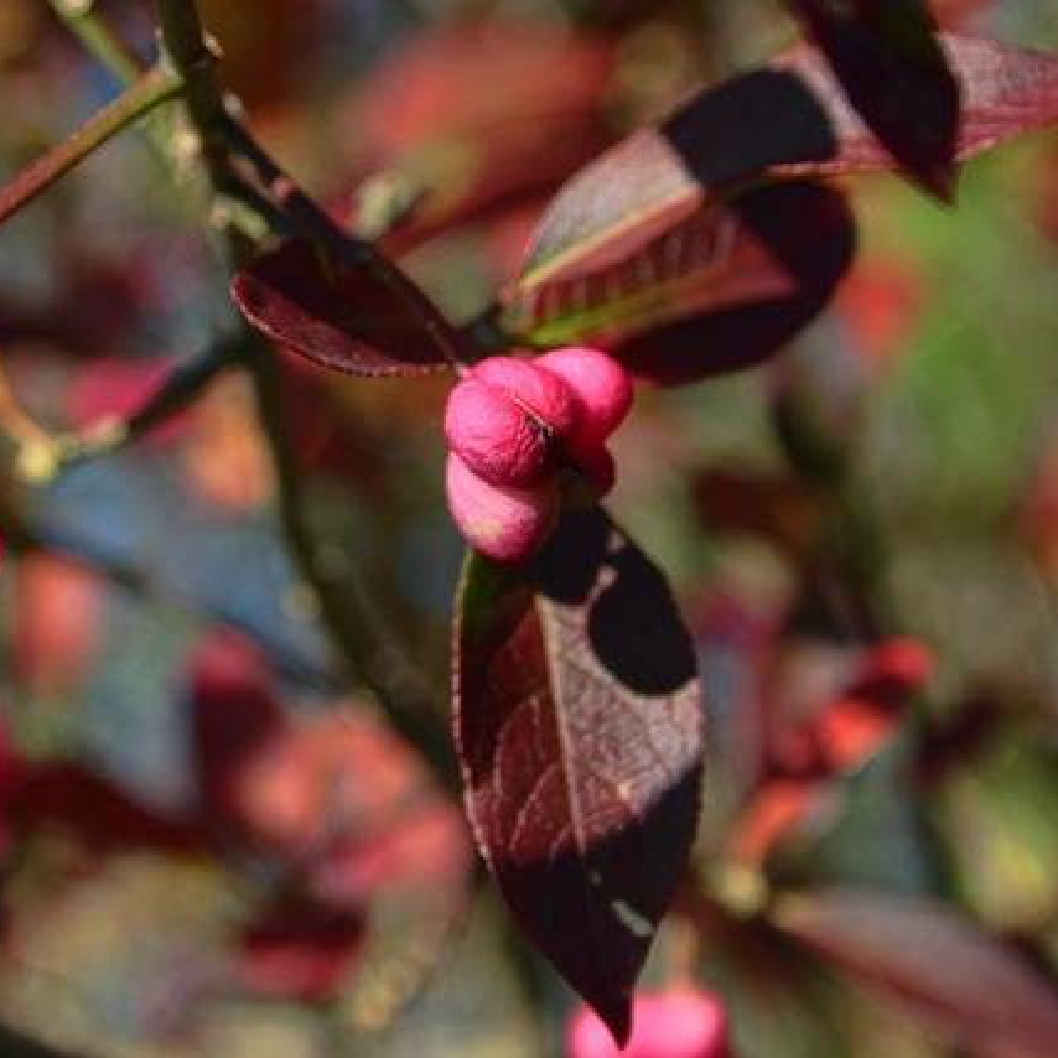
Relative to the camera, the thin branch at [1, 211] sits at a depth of 6.8 inches.
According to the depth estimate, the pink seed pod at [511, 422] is 6.9 inches from the camera.
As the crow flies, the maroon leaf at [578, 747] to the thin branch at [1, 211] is 2.0 inches.
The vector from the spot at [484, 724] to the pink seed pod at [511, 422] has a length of 1.0 inches.
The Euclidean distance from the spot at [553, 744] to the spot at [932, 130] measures 1.8 inches.
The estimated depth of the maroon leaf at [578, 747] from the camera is 7.5 inches.
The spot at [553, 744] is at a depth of 7.6 inches.
